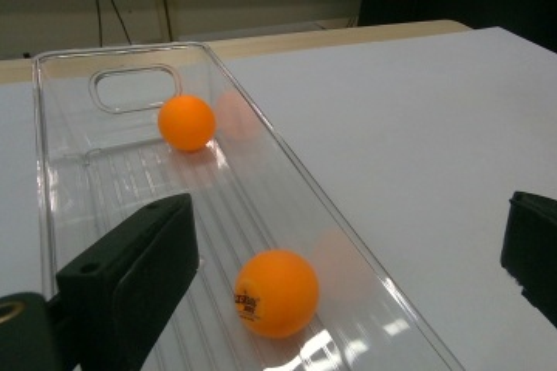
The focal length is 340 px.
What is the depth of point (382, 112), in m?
0.34
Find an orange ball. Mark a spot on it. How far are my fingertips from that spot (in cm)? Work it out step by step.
Where the fingertips would meet: at (344, 207), depth ≈ 11.4 cm
Orange ball: at (276, 289), depth ≈ 14.3 cm
Ahead = object depth − fingertip depth = 14.3 − 11.4 = 2.9 cm
Right of the fingertips ≈ -2.6 cm
Down from the fingertips ≈ 3.7 cm
Distance = √(ahead² + right² + down²) = √(2.9² + (-2.6)² + 3.7²) = 5.4 cm
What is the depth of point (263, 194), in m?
0.24
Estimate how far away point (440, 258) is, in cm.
22.0
